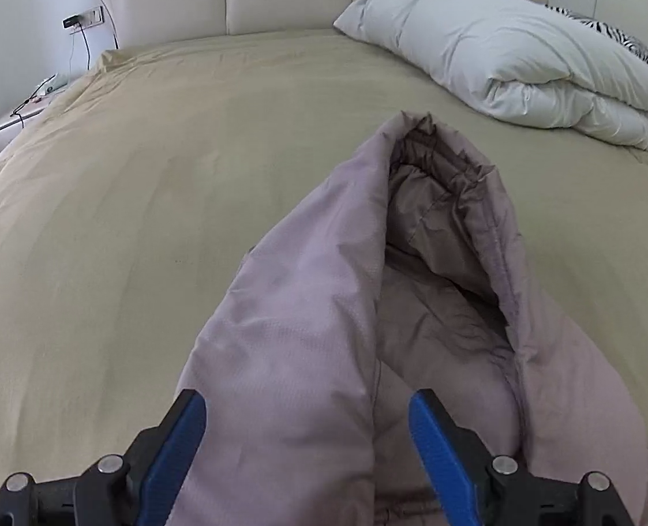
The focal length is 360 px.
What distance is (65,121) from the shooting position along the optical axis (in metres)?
0.536

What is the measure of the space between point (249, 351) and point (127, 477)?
0.284ft

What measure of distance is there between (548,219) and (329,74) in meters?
0.535

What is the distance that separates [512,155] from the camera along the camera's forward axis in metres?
0.444

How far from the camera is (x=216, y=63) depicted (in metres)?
0.762

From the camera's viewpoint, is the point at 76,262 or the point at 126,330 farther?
the point at 76,262

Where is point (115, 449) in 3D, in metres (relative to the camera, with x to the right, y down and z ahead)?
(-0.115, 0.101, 0.151)

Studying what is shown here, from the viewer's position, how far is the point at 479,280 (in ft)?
0.693

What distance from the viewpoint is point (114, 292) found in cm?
23.3

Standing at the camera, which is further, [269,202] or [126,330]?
[269,202]

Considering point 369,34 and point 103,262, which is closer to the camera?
point 103,262

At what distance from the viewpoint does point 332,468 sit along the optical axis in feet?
0.371

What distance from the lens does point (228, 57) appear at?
2.630 feet

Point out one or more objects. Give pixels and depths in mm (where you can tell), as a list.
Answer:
- bedside table [15, 122]
- mauve padded hooded jacket [304, 338]: 142 mm
- folded white duvet [524, 55]: 452 mm
- beige bed [102, 222]: 292 mm

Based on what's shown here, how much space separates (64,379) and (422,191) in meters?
0.264

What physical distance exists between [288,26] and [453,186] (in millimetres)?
1161

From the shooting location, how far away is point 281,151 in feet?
1.282

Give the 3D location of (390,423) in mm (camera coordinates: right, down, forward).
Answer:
(34, 78, 159)
